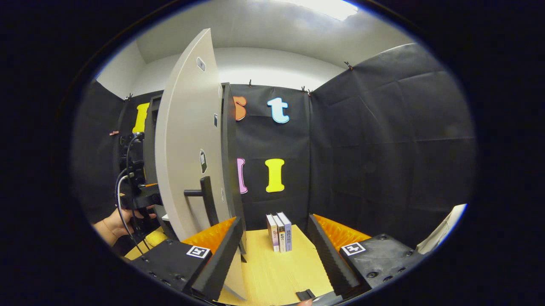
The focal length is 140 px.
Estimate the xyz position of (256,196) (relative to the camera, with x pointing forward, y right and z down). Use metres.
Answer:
(1.015, -0.132, 0.355)

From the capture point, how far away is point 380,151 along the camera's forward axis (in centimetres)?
53.9

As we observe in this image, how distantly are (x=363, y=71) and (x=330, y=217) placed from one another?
1182 millimetres

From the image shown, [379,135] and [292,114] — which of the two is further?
[292,114]

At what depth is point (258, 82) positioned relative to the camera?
1113 millimetres

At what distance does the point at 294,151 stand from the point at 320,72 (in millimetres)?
1286

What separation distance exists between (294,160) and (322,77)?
125.5 cm

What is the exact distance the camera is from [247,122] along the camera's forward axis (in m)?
0.990

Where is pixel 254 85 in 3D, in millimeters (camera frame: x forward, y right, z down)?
(1011, -158, -683)

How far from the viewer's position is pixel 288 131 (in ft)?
3.600

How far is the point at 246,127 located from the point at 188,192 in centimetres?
90.2

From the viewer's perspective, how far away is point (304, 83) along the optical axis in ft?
4.092

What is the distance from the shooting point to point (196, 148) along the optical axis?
8.08 inches

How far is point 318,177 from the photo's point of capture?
105.0 cm

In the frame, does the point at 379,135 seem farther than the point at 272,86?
No

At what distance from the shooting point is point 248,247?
62.1 cm

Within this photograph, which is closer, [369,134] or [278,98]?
[369,134]
